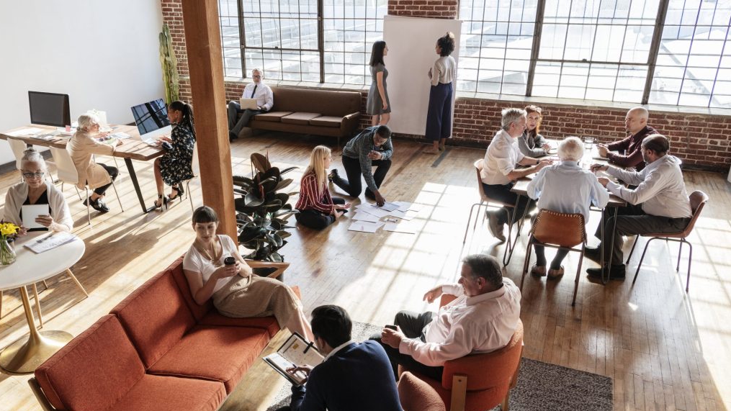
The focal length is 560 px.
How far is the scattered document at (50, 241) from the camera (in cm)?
416.4
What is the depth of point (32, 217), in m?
4.453
